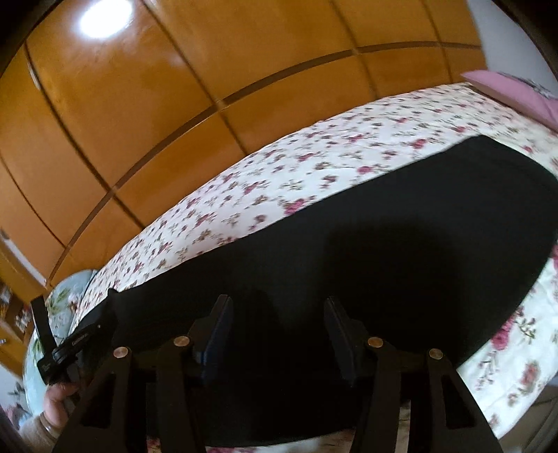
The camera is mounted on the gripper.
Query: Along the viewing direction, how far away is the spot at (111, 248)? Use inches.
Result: 22.5
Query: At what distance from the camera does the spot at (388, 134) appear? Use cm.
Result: 26.2
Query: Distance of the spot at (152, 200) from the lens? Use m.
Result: 0.518
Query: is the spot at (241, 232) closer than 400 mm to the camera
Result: yes
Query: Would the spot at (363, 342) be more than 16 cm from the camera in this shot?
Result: no
